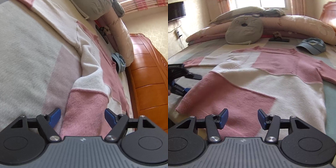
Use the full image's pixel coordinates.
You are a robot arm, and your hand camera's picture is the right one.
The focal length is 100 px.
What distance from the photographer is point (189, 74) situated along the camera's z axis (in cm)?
23.4

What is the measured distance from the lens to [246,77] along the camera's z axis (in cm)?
31.1

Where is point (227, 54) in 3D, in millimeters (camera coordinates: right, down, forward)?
(-132, -165, 515)

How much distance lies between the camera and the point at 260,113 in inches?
4.58

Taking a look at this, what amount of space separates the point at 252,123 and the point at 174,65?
0.821ft

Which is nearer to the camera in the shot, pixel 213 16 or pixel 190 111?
pixel 190 111

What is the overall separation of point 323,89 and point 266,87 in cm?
17.8

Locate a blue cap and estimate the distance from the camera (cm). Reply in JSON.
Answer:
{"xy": [312, 45], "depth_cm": 47.5}

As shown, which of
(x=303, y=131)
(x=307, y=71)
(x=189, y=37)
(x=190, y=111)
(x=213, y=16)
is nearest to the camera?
(x=303, y=131)

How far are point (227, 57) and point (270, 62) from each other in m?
0.227

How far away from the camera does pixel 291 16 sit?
2.358 feet

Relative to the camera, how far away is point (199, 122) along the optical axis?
0.077m

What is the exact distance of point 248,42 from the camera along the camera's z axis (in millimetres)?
643

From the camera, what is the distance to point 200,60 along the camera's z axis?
524 millimetres

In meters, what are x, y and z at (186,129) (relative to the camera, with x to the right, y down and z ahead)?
(-0.049, 0.034, 0.055)

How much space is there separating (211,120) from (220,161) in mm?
47

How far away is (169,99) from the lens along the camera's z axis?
0.289 m

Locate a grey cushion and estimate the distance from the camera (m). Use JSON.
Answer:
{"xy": [244, 31], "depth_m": 0.657}
